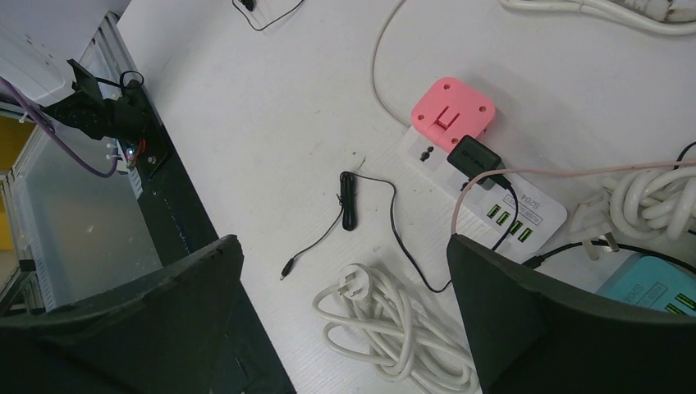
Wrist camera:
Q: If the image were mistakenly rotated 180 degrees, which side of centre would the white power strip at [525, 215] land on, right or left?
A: Left
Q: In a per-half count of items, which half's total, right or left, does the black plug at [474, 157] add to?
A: Right
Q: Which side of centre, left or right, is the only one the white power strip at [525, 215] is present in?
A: Right
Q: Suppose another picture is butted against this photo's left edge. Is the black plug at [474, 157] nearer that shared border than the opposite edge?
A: No
